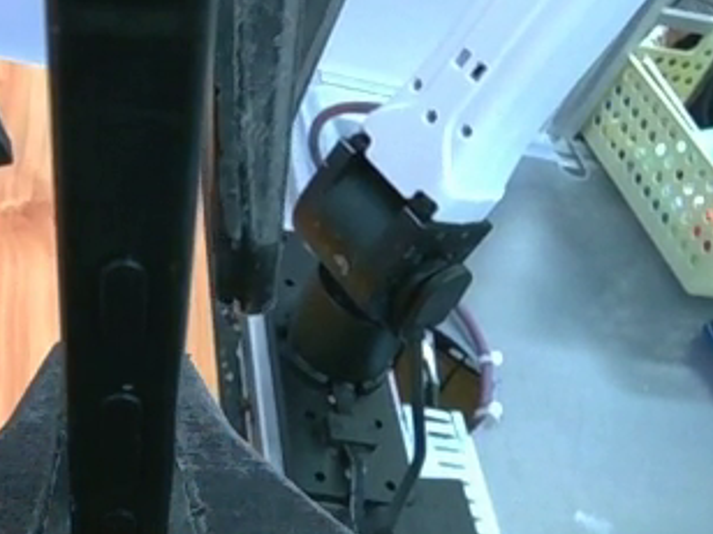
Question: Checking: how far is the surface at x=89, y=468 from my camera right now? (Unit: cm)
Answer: 7.5 cm

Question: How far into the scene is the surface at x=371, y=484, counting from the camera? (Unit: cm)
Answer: 54.9 cm

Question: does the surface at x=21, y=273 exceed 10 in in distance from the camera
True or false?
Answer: True

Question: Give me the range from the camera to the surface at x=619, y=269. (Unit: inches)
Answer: 31.5 in

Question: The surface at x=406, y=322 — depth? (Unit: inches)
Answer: 20.9 in

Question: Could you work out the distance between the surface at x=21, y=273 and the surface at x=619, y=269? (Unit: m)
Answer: 0.451 m

